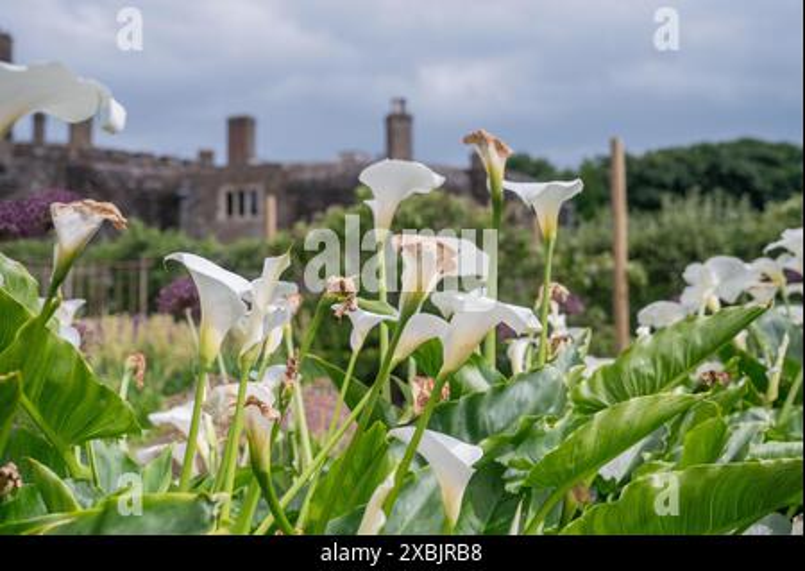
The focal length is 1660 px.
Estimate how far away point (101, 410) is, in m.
2.517
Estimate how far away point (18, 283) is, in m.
2.692
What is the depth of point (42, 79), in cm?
213.3
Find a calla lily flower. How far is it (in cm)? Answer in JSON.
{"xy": [215, 301], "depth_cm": 233.6}
